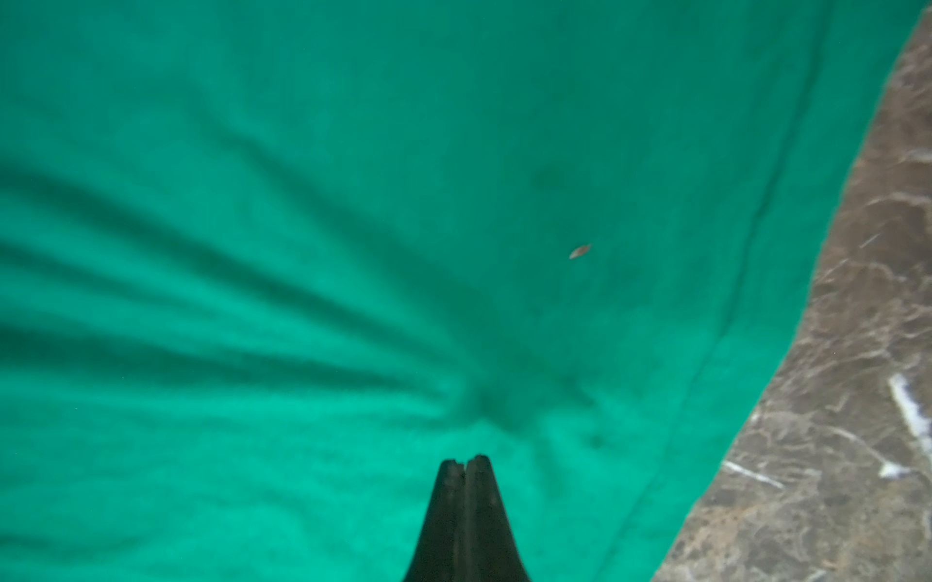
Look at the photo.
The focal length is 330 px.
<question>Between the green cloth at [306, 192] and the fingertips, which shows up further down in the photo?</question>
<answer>the fingertips</answer>
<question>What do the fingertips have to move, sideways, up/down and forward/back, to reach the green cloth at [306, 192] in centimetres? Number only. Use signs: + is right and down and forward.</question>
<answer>[-4.3, -7.1, +2.5]</answer>
